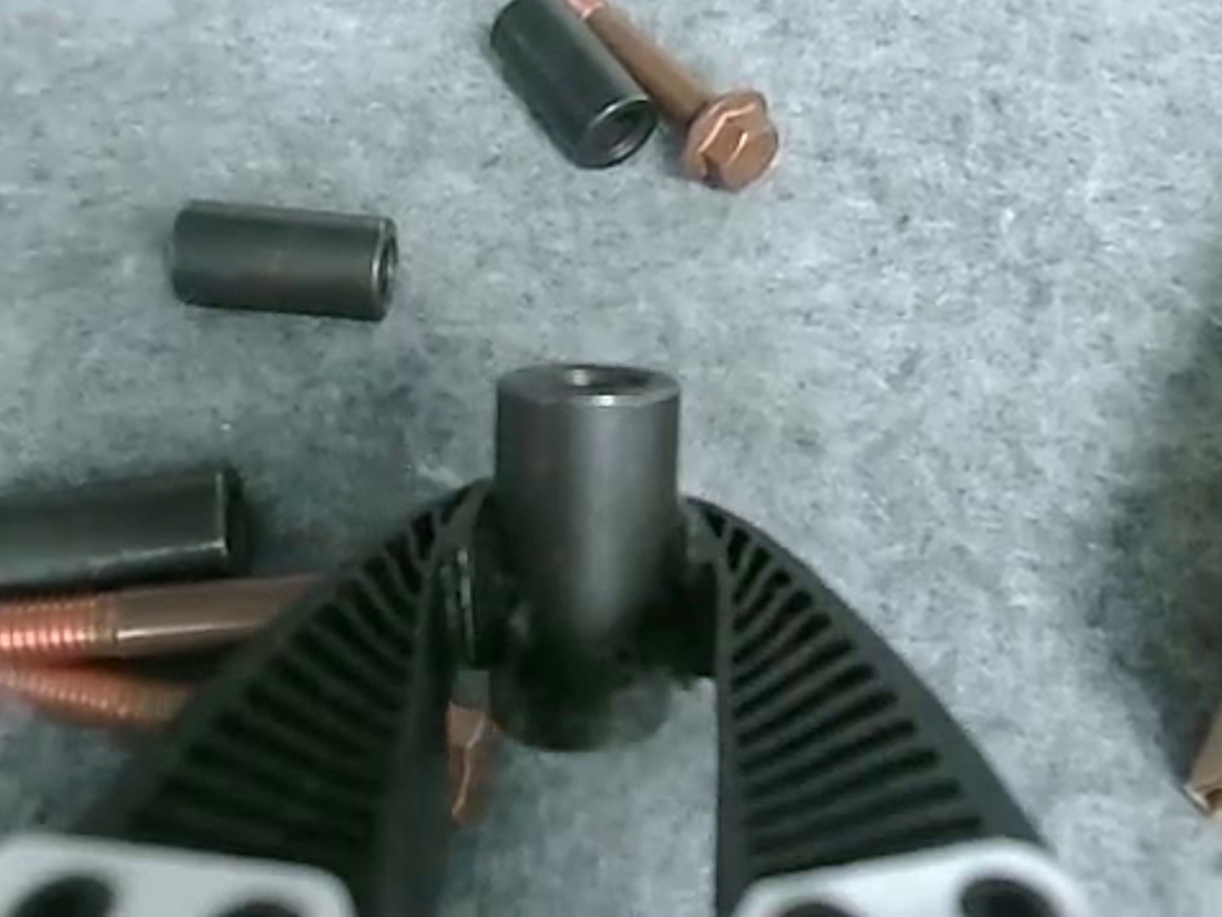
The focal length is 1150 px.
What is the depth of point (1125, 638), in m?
0.175
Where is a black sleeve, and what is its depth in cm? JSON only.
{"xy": [586, 440], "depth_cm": 11.5}
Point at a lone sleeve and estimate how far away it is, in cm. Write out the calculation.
Location: (286, 258)
Endpoints: (277, 312), (286, 210)
Size in pixels = sqrt((286 - 277)^2 + (312 - 210)^2) = 102 px
Physical size: about 1.7 cm
Distance = focal length * physical size / size in pixels = 1150 * 1.7 / 102 = 19.2 cm
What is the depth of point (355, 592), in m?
0.107
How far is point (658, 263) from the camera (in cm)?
20.6
